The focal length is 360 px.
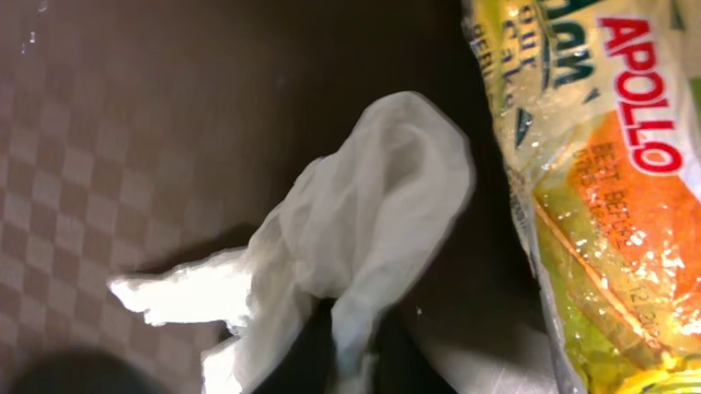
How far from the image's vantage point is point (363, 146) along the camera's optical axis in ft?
0.290

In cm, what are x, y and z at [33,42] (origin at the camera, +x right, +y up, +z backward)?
(-10.6, 5.2, -11.9)

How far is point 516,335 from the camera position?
0.294ft

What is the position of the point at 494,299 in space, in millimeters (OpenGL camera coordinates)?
(37, -26, -90)

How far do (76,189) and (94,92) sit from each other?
0.035 metres

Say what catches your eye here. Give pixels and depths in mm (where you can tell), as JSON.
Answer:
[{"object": "white paper napkin", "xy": [362, 241], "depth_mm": 88}, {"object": "snack wrapper", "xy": [592, 186]}]

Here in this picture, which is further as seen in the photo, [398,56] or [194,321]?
[194,321]

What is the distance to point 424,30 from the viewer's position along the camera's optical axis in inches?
3.39

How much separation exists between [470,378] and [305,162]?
0.073 metres

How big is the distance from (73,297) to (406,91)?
0.138 metres

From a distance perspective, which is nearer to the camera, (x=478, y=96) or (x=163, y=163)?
(x=478, y=96)

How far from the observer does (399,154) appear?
0.087 meters

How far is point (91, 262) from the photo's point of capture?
0.125 metres

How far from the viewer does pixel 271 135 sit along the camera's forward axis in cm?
10.0

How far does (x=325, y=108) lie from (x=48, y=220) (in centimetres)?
11.3

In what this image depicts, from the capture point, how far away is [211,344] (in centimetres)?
11.6

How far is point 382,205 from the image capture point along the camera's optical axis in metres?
0.087

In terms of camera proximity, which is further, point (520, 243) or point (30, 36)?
point (30, 36)
